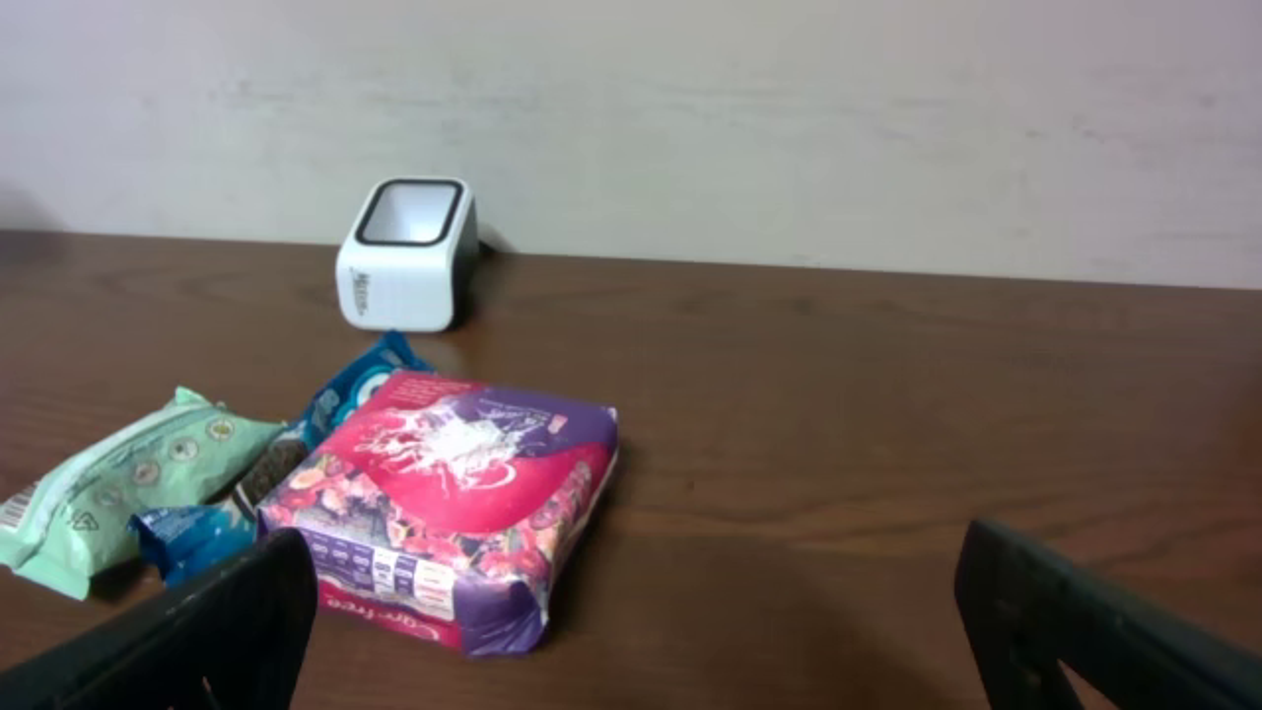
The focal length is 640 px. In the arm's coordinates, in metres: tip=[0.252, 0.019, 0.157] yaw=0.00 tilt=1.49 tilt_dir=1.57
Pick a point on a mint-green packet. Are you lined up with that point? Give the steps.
Mint-green packet: at (168, 460)
Spot straight below the gripper: below the image
Error right in the image ≈ -0.227 m
Error up in the image ≈ 0.179 m
Image right, in the arm's axes = (cos(yaw), sin(yaw)) = (cos(0.00), sin(0.00)) = (1.000, 0.000)
Image up, in the arm's axes = (-sin(yaw), cos(yaw)) = (0.000, 1.000)
Move = error right * image right + error up * image up = -0.227 * (1.000, 0.000) + 0.179 * (0.000, 1.000) = (-0.227, 0.179) m
New position = tip + move = (0.252, 0.019) + (-0.227, 0.179) = (0.025, 0.198) m
Distance to move = sqrt((-0.227)^2 + 0.179^2) = 0.289 m
Lined up (within 0.02 m)? 0.289 >= 0.02, so no
